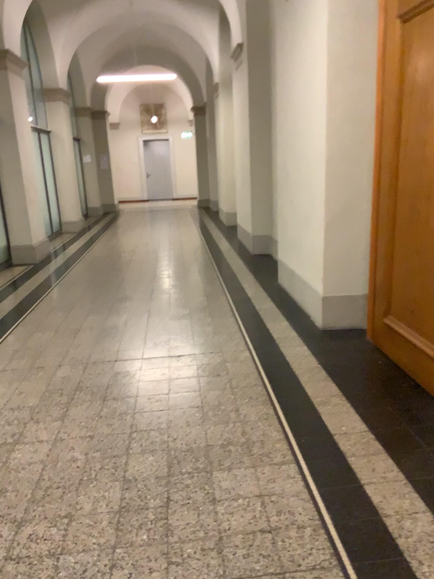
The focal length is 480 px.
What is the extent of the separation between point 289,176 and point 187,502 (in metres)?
3.31

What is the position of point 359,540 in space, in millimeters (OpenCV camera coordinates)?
(532, 955, 1771)

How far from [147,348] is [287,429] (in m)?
1.51

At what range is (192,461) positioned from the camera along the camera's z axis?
2289 mm

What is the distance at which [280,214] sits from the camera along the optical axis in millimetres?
4926

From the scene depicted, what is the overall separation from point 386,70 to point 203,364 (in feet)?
7.73

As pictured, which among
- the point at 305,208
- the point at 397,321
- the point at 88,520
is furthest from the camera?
the point at 305,208

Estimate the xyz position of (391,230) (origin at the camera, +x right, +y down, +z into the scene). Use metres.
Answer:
(1.15, -0.35, 3.15)

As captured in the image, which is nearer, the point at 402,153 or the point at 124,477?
the point at 124,477

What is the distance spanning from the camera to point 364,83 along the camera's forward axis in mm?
3391

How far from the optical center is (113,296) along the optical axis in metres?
4.98

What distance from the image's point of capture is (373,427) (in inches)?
98.1

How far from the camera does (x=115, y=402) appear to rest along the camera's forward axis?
114 inches

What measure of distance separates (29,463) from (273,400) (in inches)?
53.5

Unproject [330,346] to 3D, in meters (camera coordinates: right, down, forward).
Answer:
(0.86, 0.48, 3.62)

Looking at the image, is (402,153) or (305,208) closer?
(402,153)

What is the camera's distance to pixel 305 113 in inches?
159

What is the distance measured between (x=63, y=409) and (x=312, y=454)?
1.48 meters

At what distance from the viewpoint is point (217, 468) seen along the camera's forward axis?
2232 mm

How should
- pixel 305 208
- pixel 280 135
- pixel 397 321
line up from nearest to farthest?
1. pixel 397 321
2. pixel 305 208
3. pixel 280 135

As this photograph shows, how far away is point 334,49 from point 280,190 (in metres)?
1.58

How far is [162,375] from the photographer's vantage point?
127 inches

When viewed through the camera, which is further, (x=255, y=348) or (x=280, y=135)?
(x=280, y=135)
